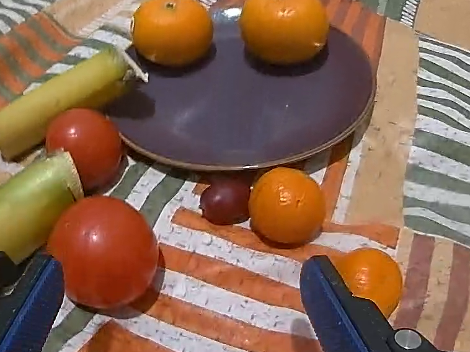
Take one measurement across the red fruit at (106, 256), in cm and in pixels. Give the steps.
Physical size ≈ 4.8 cm
Edge pixels: (83, 199), (126, 304)
Size in pixels = sqrt((126 - 83)^2 + (304 - 199)^2) = 113 px
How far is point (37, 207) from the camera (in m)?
0.17
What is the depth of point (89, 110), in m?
0.21
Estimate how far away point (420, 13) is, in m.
0.34
